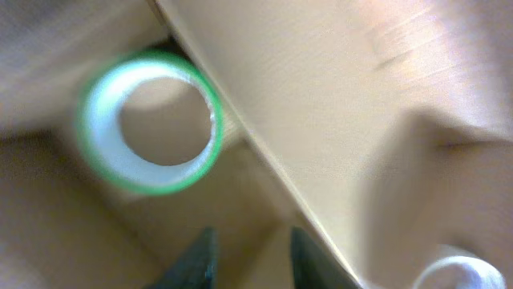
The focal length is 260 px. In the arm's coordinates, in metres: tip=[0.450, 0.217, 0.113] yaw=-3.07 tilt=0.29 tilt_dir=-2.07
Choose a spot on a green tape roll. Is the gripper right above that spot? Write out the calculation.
Green tape roll: pixel (150, 179)
Where the gripper would land: (231, 158)
Gap right in the image ~ -0.061 m
Gap up in the image ~ -0.010 m
Image right, in the arm's axes = (cos(yaw), sin(yaw)) = (cos(-3.07), sin(-3.07)) = (-0.997, -0.072)
Image up, in the arm's axes = (-sin(yaw), cos(yaw)) = (0.072, -0.997)
Move = gap right * image right + gap up * image up = -0.061 * (-0.997, -0.072) + (-0.010) * (0.072, -0.997) = (0.060, 0.014) m
New position = tip + move = (0.450, 0.217) + (0.060, 0.014) = (0.510, 0.231) m
Length of the move = sqrt(0.060**2 + 0.014**2) = 0.062 m
Lined up (within 0.02 m)? 0.062 >= 0.02, so no
